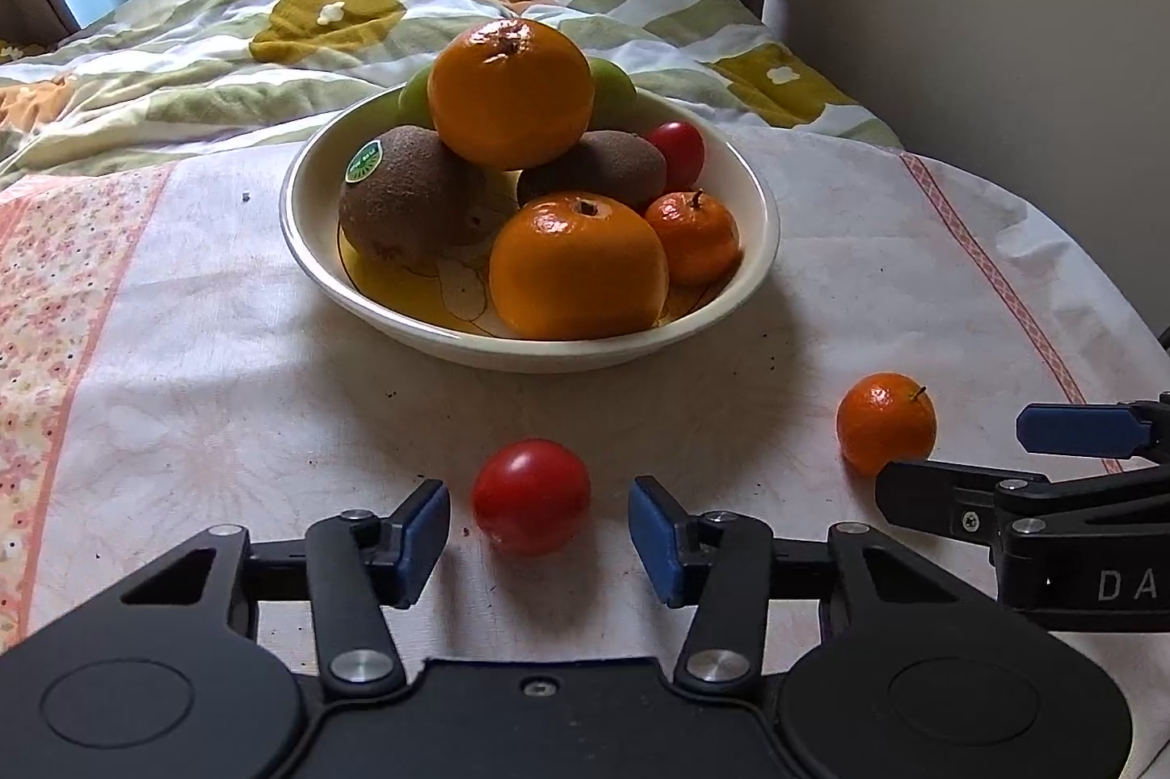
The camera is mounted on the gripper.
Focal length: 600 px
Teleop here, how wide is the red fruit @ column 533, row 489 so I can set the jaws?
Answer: approximately 1.1 inches
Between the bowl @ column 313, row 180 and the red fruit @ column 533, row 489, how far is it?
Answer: approximately 6.6 inches
